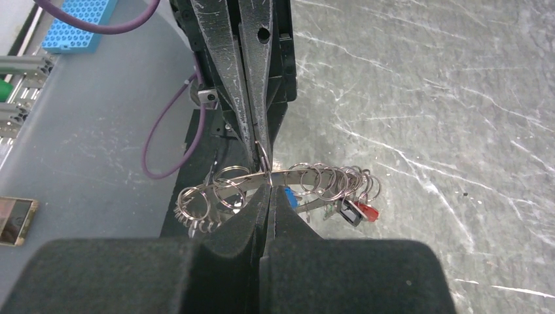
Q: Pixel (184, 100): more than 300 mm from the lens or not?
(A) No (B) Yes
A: B
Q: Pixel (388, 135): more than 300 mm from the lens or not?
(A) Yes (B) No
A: A
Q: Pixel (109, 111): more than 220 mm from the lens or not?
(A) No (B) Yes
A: B
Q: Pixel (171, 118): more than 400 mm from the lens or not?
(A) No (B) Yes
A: B
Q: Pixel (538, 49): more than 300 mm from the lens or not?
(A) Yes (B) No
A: A
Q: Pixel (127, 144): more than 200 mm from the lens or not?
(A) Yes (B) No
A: A
